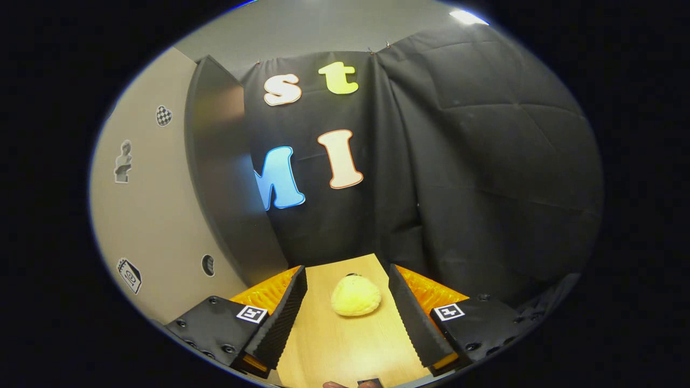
Query: I want to know how far the spot at x=303, y=157 is from the camera. Reply in plain English.
Result: About 0.727 m from the camera.
Query: I want to know how far the spot at x=428, y=192 is from the camera. Reply in plain English.
Result: About 0.629 m from the camera.
Query: I want to know how far the spot at x=319, y=187 is from the camera. Reply in plain English.
Result: About 0.764 m from the camera.
Query: I want to know how far the spot at x=349, y=95 is from the camera. Reply in plain English.
Result: About 0.730 m from the camera.
Query: I want to know how far the spot at x=332, y=308 is from the camera. Reply in plain English.
Result: About 0.490 m from the camera.
Query: I want to know how far the spot at x=447, y=255 is from the camera. Reply in plain English.
Result: About 0.582 m from the camera.
Query: How far does the camera sit from the spot at x=277, y=164? Reply in plain English.
Result: 0.688 m, roughly.
